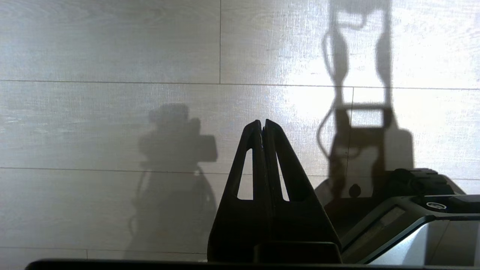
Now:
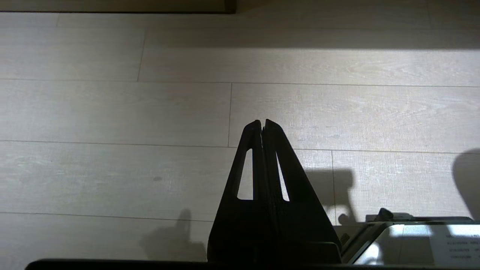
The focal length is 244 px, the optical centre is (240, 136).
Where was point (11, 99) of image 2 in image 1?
out of view
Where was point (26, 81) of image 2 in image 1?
out of view
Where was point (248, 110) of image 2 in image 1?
[245, 31]
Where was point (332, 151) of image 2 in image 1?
[354, 89]
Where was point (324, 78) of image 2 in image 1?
out of view
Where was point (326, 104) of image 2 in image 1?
[356, 20]
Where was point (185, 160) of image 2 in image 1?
[166, 102]
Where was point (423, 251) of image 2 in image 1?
[465, 248]
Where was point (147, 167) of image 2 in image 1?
[120, 112]
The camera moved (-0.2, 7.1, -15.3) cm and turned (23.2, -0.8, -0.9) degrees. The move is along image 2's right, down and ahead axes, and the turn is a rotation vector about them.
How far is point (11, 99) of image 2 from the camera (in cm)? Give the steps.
In image 1: out of view, so can't triangulate
Depth by eye ≈ 73.2 cm
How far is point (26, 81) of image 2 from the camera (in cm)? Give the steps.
In image 1: out of view, so can't triangulate
Depth by eye ≈ 74.4 cm
